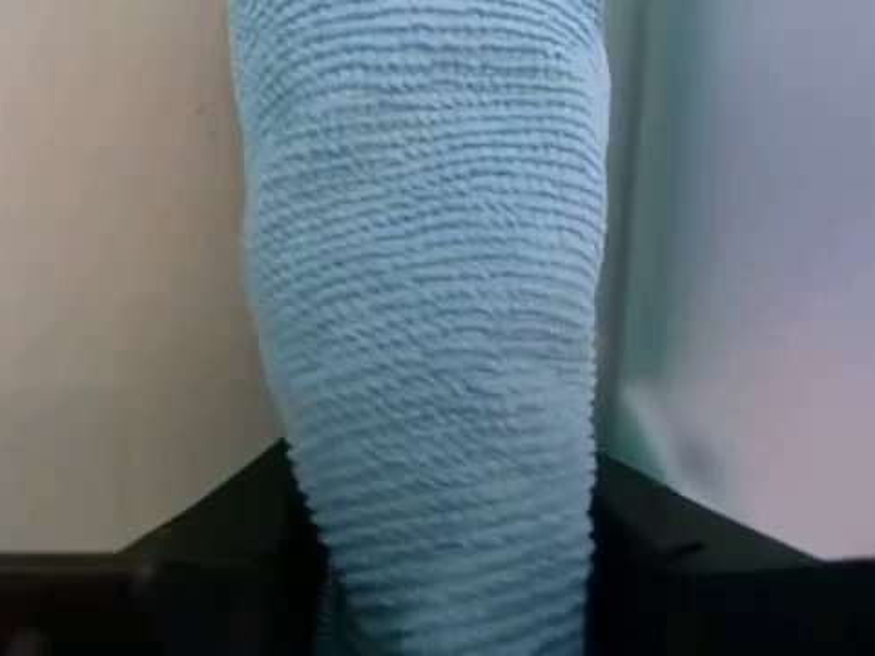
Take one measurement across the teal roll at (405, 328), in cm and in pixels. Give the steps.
Real size ~ 4.1 cm
Opposite edges: (257, 328), (595, 328)
Apparent size = 595 - 257 = 338 px
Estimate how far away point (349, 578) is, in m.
0.068
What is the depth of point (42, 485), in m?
0.110
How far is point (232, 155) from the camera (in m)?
0.113
